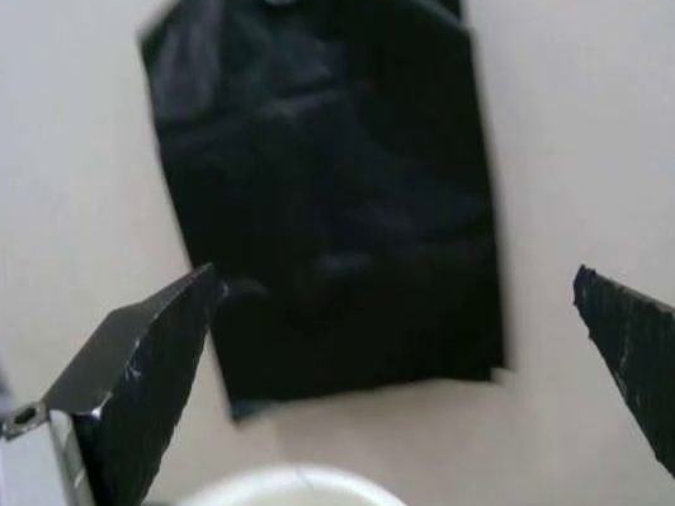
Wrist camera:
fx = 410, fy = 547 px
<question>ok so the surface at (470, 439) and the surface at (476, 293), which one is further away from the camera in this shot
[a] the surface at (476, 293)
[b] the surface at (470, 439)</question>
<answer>[b]</answer>
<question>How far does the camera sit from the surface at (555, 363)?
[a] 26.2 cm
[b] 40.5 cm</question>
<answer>[b]</answer>
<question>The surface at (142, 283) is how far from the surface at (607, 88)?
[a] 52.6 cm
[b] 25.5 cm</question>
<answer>[a]</answer>
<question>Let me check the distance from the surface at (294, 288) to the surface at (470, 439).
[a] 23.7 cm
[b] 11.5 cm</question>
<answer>[a]</answer>
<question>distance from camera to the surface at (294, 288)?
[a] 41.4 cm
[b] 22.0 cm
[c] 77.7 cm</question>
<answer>[a]</answer>
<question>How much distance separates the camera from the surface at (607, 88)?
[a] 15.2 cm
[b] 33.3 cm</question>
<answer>[b]</answer>
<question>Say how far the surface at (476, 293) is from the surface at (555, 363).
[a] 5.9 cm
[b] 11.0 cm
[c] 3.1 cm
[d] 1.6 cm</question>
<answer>[b]</answer>
